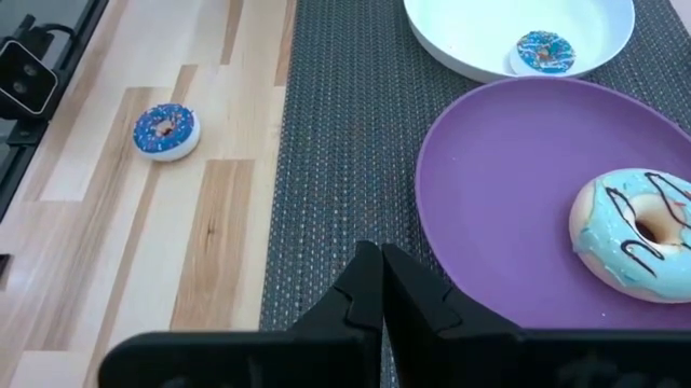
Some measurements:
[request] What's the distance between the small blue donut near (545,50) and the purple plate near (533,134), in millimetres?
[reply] ~76 millimetres
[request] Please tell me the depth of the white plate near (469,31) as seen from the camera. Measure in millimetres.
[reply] ~317 millimetres
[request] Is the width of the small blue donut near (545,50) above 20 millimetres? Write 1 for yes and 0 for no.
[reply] 1
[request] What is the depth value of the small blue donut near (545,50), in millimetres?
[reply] ~282 millimetres
